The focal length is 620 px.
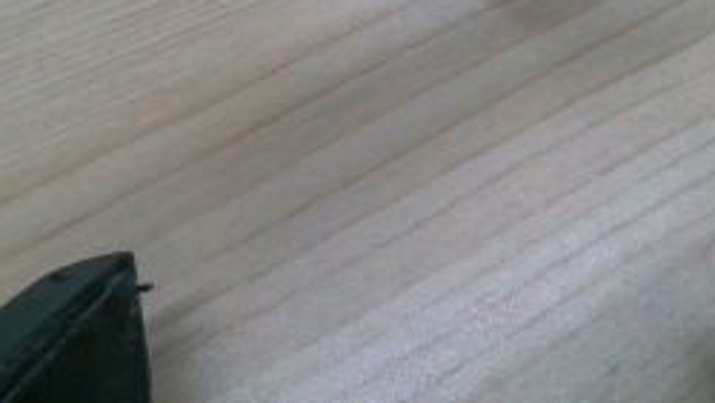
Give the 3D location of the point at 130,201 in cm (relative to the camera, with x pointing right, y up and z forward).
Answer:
(-4.1, 0.0, 11.4)

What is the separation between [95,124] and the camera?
123mm

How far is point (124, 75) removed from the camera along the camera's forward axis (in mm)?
129

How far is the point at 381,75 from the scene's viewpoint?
0.414ft

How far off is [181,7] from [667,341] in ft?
0.382

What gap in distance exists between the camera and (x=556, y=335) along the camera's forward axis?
9.7 centimetres

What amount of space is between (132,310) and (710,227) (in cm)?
9.5

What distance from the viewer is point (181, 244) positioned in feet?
0.356

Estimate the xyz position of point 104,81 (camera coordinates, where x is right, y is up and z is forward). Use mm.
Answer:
(-51, 24, 128)

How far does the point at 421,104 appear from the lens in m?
0.122

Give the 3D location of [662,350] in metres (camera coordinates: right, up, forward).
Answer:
(0.048, -0.024, 0.095)

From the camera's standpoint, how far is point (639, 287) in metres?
0.101

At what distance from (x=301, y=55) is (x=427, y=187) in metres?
0.040

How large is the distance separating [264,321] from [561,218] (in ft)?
0.178

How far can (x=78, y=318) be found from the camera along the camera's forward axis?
7.0cm

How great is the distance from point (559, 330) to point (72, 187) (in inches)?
3.52

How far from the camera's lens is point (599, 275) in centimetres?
10.2

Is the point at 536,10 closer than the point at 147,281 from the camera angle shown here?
No

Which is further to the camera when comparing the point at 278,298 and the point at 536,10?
the point at 536,10

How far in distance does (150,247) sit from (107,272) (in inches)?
1.25
